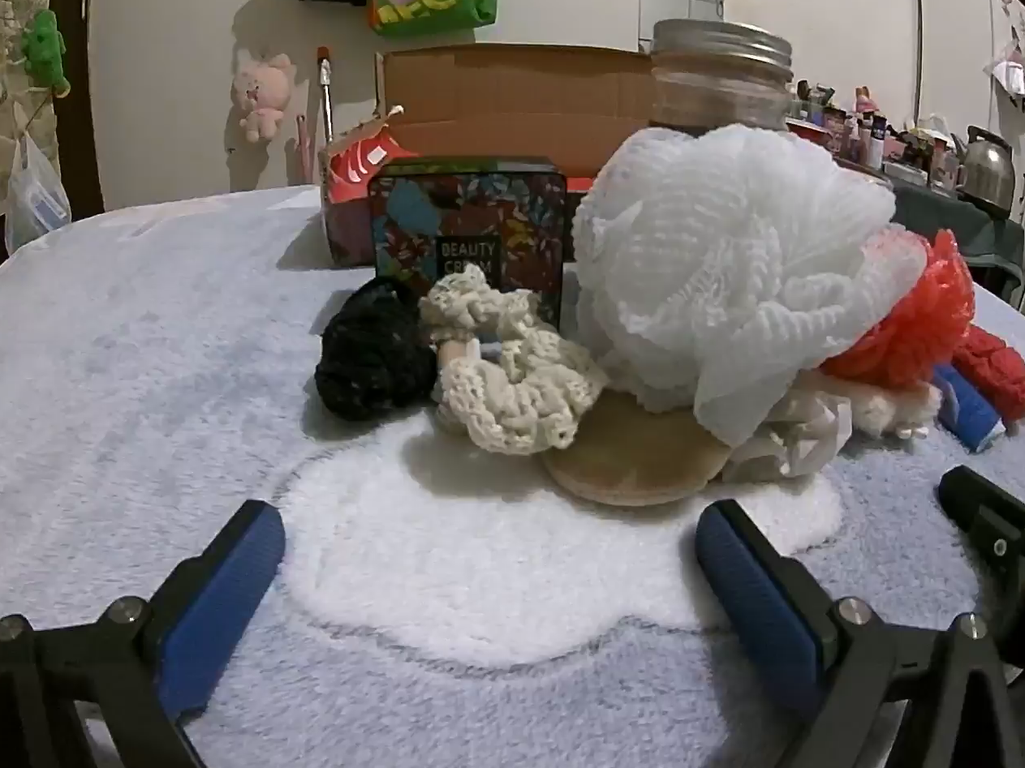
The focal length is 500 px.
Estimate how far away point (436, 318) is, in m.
0.153
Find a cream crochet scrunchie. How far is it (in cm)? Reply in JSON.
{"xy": [512, 369], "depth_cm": 12.9}
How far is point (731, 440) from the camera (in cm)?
10.8
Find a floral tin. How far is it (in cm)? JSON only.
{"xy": [467, 238], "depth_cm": 16.9}
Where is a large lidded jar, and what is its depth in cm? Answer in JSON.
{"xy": [719, 77], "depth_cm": 13.7}
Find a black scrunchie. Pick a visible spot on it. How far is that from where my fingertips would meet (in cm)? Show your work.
Where the fingertips would meet: pixel (488, 493), depth: about 13.1 cm
Black scrunchie: pixel (369, 360), depth: about 13.5 cm
Ahead = object depth - fingertip depth = 13.5 - 13.1 = 0.4 cm
Right of the fingertips: about -3.3 cm
Down from the fingertips: about -3.6 cm
Distance = sqrt(ahead^2 + right^2 + down^2) = sqrt(0.4^2 + (-3.3)^2 + (-3.6)^2) = 4.9 cm
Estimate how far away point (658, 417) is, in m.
0.121
